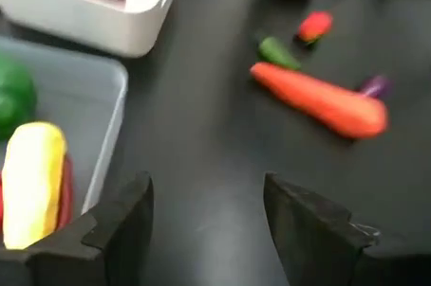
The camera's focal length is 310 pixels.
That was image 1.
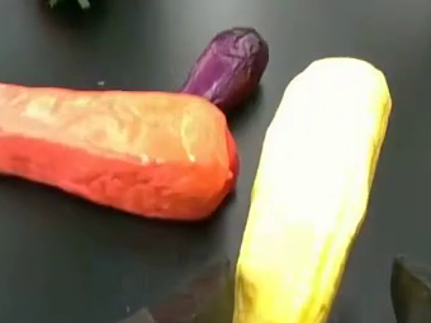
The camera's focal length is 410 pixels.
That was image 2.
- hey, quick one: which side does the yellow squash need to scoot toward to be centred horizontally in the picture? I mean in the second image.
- Left
